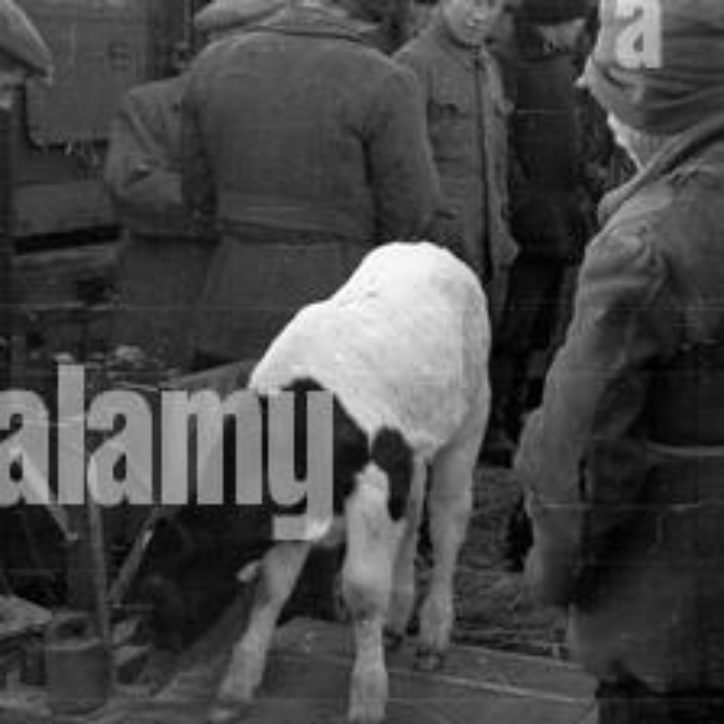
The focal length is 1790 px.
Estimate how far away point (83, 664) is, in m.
3.934
